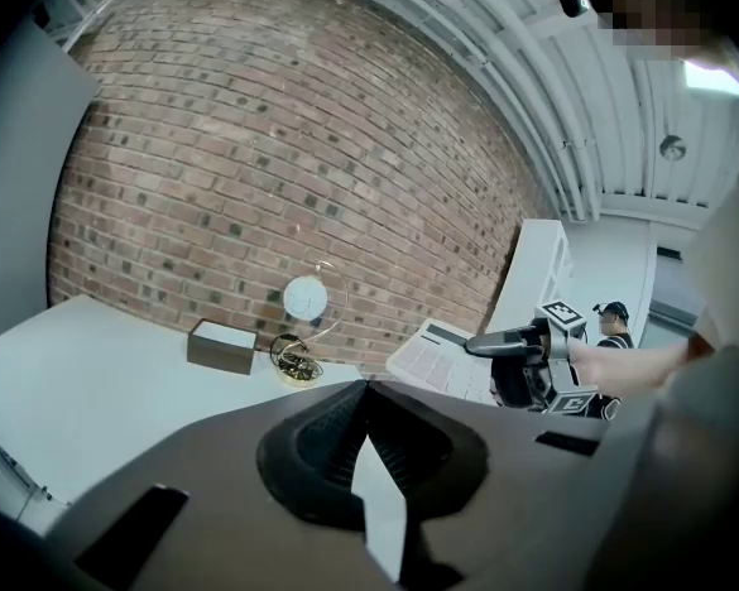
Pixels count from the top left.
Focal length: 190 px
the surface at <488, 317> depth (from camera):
1.262 meters
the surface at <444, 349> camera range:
0.256 meters
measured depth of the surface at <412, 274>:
0.851 meters
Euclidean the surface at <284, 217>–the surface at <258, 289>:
0.260 meters
